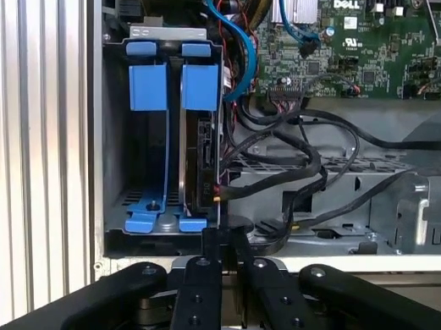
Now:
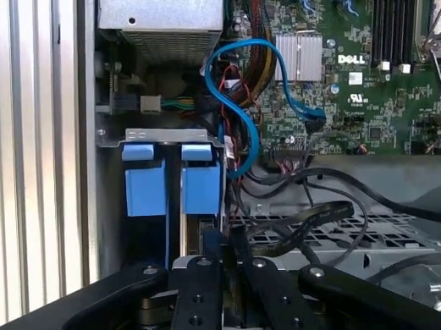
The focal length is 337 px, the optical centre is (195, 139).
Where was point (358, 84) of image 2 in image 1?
[353, 28]
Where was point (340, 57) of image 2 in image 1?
[336, 1]
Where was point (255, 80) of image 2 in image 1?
[253, 9]
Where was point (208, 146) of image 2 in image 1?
[207, 45]
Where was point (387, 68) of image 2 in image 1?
[381, 9]
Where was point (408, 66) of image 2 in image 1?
[401, 8]
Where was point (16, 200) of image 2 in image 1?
[21, 137]
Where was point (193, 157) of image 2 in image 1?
[193, 53]
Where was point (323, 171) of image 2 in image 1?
[318, 113]
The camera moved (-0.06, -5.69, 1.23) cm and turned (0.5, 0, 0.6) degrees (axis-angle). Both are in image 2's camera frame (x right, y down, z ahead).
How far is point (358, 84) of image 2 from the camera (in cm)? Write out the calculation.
In image 1: (353, 28)
Lens distortion: small
With the camera's turn undone = (353, 28) rotated by (-0.5, 0, -0.6) degrees = (351, 30)
Parallax in y = 30 - 84 = -54 px
Pixels from centre = 30 - 139 = -109 px
Depth = (focal length · move down - pixels from centre · move ahead) / parallax = (337 · (-5.69) - (-109) · 1.23) / (-54) = (-1917.53 - (-134.07)) / (-54) = -1783.46 / (-54) = 33.0 cm
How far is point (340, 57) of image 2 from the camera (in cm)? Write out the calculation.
In image 1: (336, 1)
Lens distortion: small
With the camera's turn undone = (336, 1) rotated by (-0.5, 0, -0.6) degrees = (334, 3)
Parallax in y = 3 - 57 = -54 px
Pixels from centre = 3 - 139 = -136 px
Depth = (focal length · move down - pixels from centre · move ahead) / parallax = (337 · (-5.69) - (-136) · 1.23) / (-54) = (-1917.53 - (-167.28)) / (-54) = -1750.25 / (-54) = 32.4 cm
